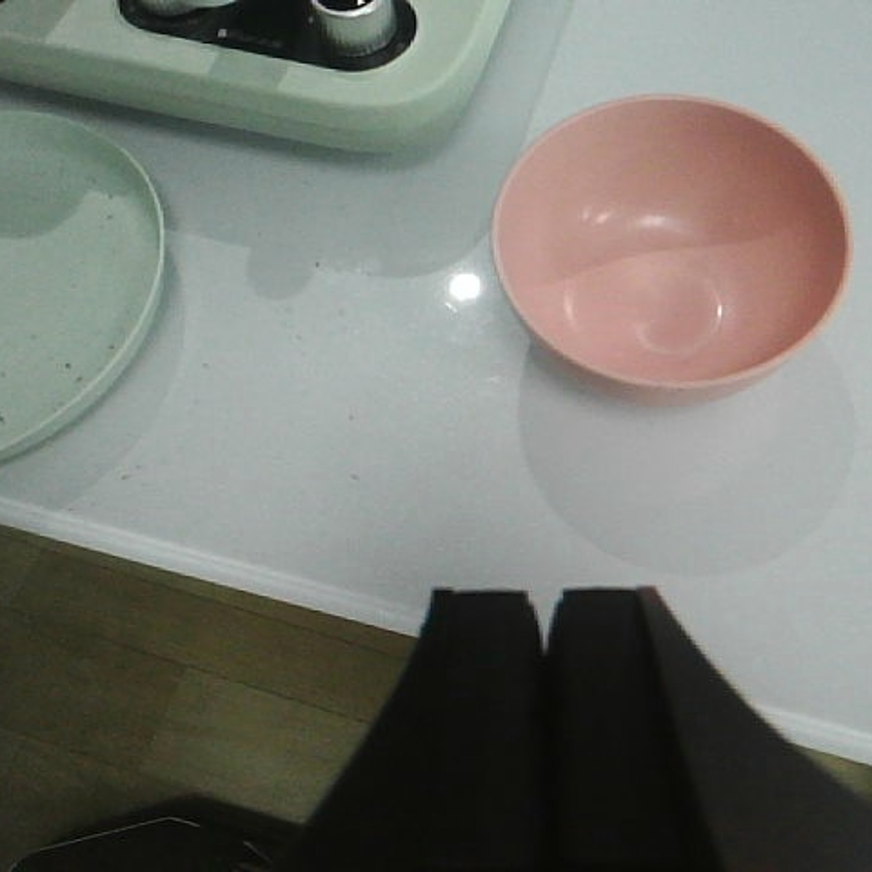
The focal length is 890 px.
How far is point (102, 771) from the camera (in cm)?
106.2
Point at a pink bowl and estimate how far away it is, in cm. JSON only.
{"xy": [673, 235], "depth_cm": 38.8}
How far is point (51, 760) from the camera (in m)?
1.07
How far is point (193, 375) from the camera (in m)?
0.38
